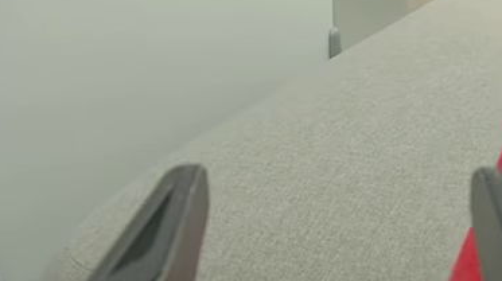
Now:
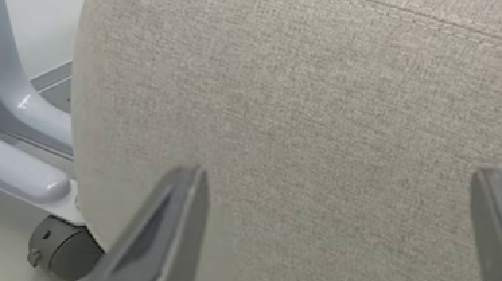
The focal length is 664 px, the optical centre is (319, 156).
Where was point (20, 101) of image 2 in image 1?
out of view
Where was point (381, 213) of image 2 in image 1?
out of view
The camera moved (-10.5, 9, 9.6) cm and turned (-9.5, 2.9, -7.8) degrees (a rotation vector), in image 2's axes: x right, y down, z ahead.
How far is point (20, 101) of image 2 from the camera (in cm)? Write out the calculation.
Same point in image 1: out of view, so can't triangulate
Depth by eye ~ 60.8 cm
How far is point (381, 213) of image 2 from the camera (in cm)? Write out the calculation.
Same point in image 1: out of view, so can't triangulate
Depth by eye ~ 30.3 cm
